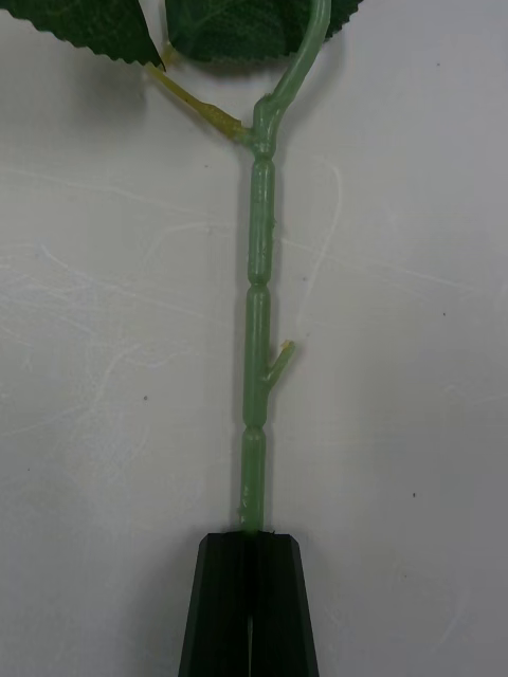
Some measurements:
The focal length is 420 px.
Looking at this photo, what's the depth of point column 484, row 617?
(a) 11 cm
(b) 6 cm
(c) 3 cm
(a)
Find which of point column 273, row 373 and point column 231, row 610 lies farther from the camera.
(a) point column 231, row 610
(b) point column 273, row 373
(b)
Let me know the depth of point column 115, row 517.
(a) 6 cm
(b) 10 cm
(b)
If I'm looking through this camera, how far away is point column 256, row 140?
(a) 18 cm
(b) 10 cm
(b)
